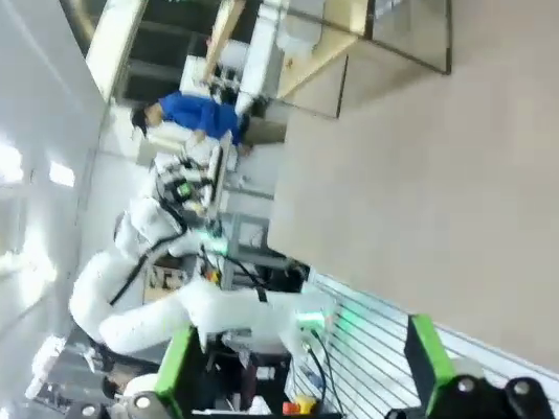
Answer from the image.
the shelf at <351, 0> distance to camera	0.53 m.
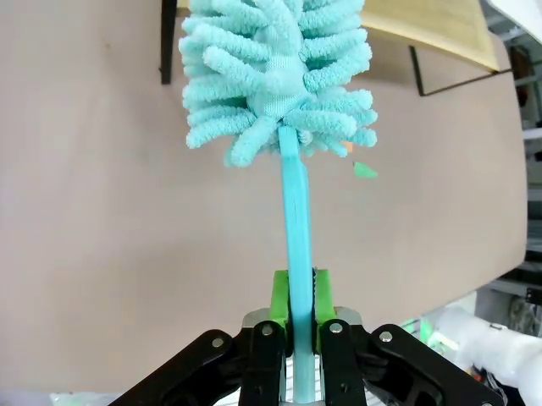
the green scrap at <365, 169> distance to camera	0.41 m.
